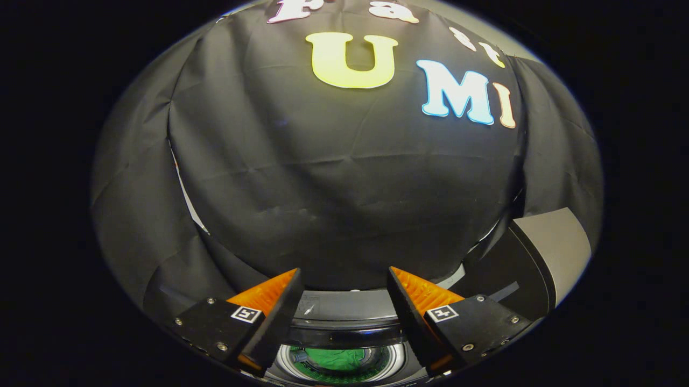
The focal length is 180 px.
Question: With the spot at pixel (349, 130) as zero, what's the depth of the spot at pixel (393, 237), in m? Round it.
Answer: 0.24

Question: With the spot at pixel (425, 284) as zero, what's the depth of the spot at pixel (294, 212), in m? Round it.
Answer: 0.48

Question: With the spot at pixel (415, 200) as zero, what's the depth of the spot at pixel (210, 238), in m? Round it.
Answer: -0.19

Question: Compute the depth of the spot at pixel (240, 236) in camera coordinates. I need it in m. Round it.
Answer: 0.54

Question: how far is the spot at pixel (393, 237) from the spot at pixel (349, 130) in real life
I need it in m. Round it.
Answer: 0.54

